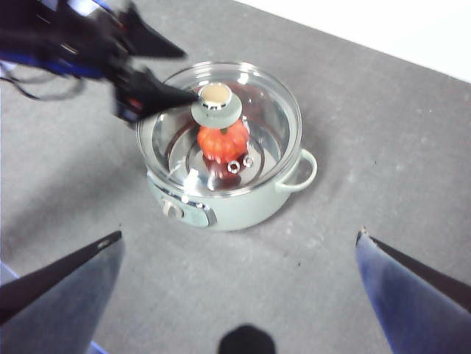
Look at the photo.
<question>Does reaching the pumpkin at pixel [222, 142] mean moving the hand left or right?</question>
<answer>left</answer>
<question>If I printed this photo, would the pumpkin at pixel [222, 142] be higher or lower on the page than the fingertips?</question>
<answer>higher</answer>
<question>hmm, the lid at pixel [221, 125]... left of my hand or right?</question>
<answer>left</answer>
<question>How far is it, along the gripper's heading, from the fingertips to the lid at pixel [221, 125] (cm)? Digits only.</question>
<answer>32.5</answer>
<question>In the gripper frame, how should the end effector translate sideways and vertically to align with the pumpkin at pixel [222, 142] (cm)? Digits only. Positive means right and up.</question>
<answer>(-2.8, -6.4)</answer>
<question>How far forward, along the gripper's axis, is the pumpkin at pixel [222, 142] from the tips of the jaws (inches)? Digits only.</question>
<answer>14.8</answer>
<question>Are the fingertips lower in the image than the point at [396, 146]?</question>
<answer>yes</answer>
